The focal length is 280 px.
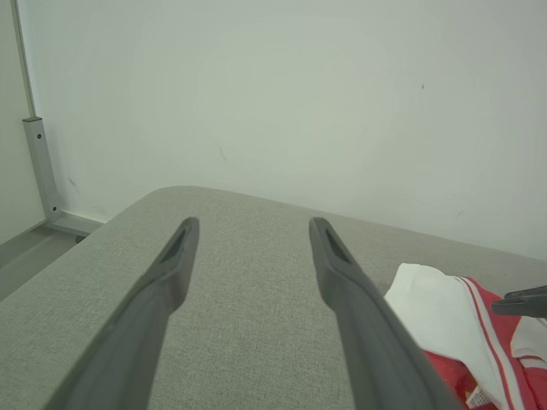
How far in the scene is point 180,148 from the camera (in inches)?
25.86

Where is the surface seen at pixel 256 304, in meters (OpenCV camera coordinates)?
(-0.017, 0.098, 0.275)

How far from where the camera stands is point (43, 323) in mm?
231

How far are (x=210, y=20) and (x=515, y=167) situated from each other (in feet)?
2.23

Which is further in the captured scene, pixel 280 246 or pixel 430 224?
pixel 430 224

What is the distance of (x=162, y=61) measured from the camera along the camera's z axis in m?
0.58

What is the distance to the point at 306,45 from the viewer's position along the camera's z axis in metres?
0.53

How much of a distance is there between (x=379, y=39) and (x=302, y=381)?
561mm

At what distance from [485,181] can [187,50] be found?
0.68 meters

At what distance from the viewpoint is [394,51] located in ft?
1.71

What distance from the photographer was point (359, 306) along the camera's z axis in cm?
7.0

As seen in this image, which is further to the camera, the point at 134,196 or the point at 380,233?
the point at 134,196

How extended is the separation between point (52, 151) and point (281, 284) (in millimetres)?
782

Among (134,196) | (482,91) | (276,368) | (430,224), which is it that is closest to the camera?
(276,368)

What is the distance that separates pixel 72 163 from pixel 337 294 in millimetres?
875

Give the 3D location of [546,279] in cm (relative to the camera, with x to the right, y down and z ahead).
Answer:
(39.5, 10.8, 42.2)

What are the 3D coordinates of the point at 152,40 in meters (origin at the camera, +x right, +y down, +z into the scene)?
(-0.258, -0.354, 0.559)

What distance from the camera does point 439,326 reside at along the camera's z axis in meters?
0.24

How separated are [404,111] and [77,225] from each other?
884mm

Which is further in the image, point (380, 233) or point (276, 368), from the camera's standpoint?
point (380, 233)

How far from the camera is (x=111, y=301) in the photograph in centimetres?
25.8

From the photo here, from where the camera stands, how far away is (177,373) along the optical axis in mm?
212

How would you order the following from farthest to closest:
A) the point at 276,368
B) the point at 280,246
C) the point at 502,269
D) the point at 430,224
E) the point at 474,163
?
the point at 430,224 > the point at 474,163 > the point at 502,269 > the point at 280,246 > the point at 276,368
